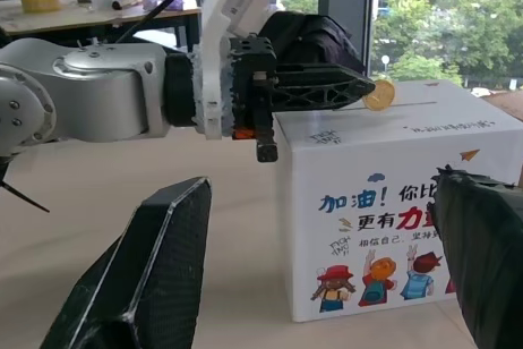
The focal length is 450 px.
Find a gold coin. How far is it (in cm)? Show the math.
Location: (379, 100)
Opposite edges: (371, 109), (390, 83)
Apparent size = sqrt((390 - 371)^2 + (109 - 83)^2) = 32 px
Physical size: about 2.3 cm
Depth = focal length * physical size / apparent size = 450 * 2.3 / 32 = 32.3 cm
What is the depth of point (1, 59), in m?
0.259
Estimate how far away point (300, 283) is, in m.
0.297
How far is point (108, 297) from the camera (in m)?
0.062
